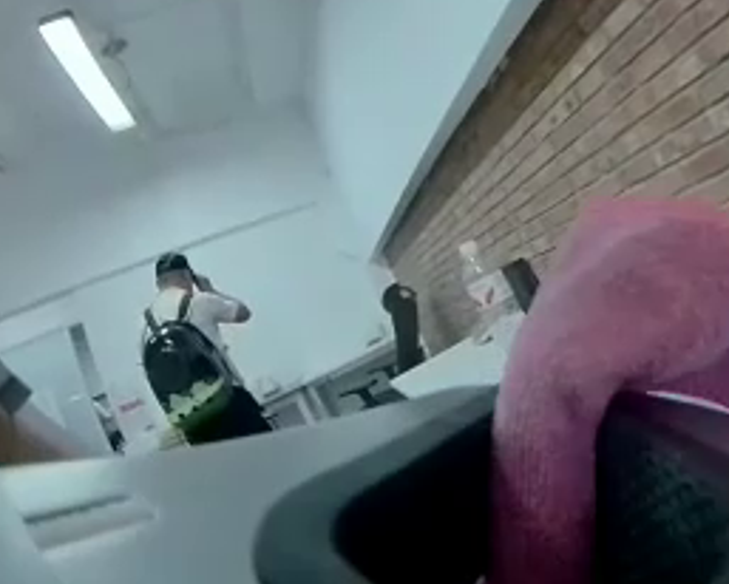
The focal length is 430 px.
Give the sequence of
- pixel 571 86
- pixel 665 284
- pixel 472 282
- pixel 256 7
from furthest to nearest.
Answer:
pixel 256 7 → pixel 571 86 → pixel 472 282 → pixel 665 284

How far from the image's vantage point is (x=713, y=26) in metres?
0.442

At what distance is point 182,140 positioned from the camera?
4090 millimetres

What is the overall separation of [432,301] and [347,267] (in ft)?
3.796

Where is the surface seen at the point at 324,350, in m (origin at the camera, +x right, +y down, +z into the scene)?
(-0.327, 0.472, 3.786)

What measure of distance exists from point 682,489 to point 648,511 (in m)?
0.014

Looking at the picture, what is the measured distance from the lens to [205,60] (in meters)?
3.212

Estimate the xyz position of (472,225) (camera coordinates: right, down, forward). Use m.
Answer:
(0.444, -0.275, 1.788)

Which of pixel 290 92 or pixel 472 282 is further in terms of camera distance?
pixel 290 92

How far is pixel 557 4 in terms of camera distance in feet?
2.518

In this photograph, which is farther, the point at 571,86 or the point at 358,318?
the point at 358,318

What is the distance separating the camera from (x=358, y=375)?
11.377 ft

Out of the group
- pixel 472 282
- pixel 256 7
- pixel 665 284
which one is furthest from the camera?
pixel 256 7

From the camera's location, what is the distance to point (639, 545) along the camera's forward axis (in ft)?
0.247

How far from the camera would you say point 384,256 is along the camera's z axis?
3.858m

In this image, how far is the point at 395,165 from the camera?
79.34 inches

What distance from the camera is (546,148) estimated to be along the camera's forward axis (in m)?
1.062

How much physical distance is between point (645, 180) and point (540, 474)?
90.3 cm

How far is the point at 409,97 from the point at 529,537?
162.1 centimetres

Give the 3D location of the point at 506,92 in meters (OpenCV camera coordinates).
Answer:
(0.389, -0.588, 1.129)

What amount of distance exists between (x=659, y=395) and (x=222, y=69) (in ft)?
12.960

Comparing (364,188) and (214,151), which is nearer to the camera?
(364,188)

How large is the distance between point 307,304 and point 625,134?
3.294 m
